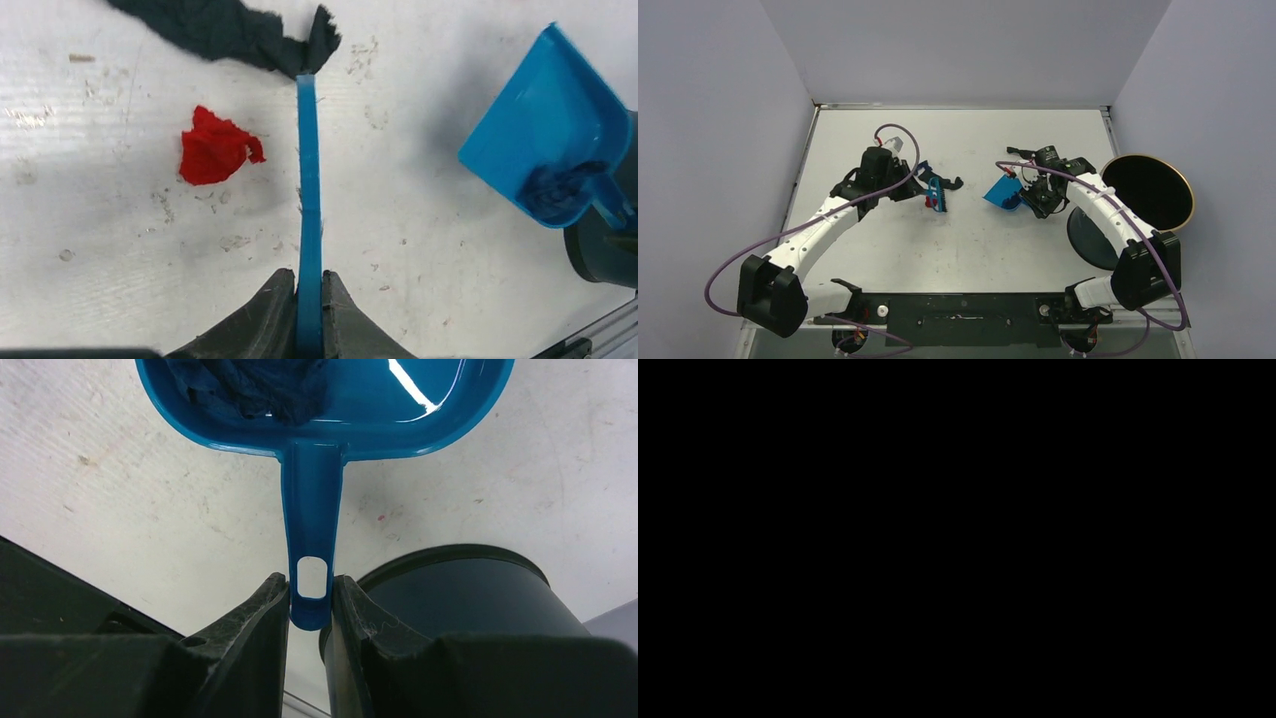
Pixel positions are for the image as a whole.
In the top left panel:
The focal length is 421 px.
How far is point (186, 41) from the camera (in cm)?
25.5
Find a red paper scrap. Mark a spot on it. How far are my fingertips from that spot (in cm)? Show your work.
Where the fingertips would meet: at (309, 278), depth ≈ 14.9 cm
Red paper scrap: at (216, 152), depth ≈ 26.0 cm
Forward = object depth - fingertip depth = 26.0 - 14.9 = 11.1 cm
Right of the fingertips ≈ -6.1 cm
Down from the fingertips ≈ -6.5 cm
Distance = √(forward² + right² + down²) = √(11.1² + (-6.1)² + (-6.5)²) = 14.2 cm
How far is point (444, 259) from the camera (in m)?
0.41
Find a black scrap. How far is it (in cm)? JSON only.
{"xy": [216, 26], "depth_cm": 25.9}
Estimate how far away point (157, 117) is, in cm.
25.4
